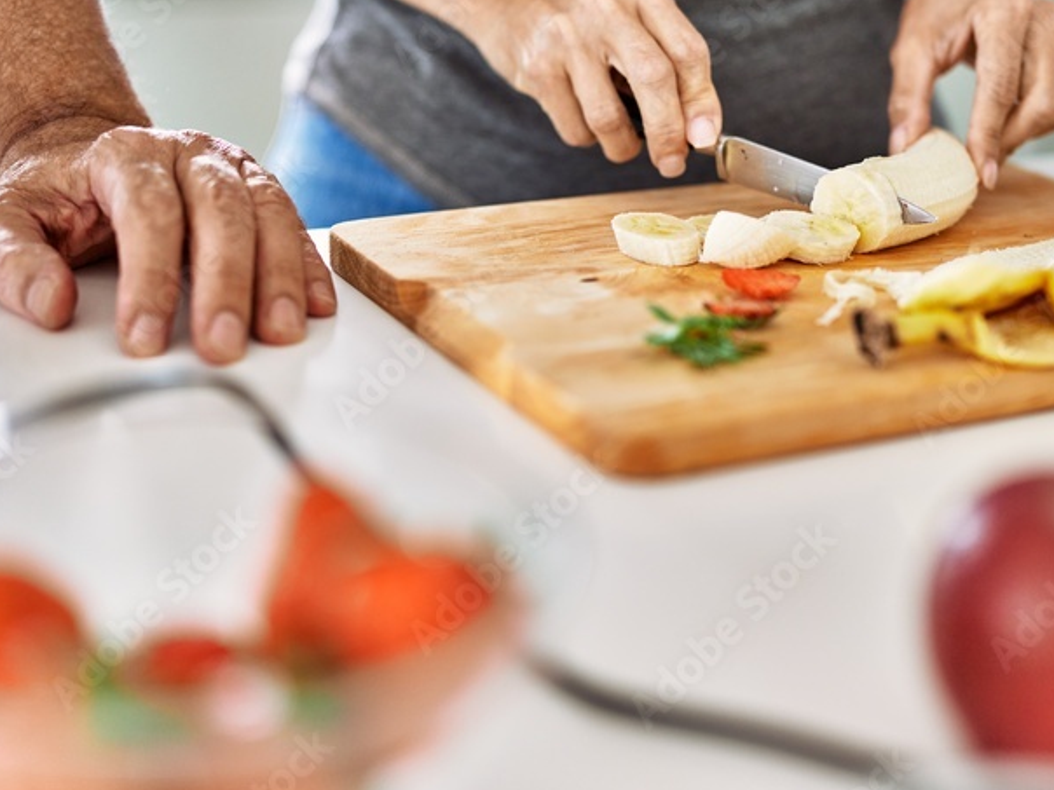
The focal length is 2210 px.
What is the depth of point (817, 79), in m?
1.190
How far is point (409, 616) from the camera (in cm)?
46.5
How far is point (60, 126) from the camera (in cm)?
89.2
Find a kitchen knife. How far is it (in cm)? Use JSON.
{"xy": [782, 173], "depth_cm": 97.8}
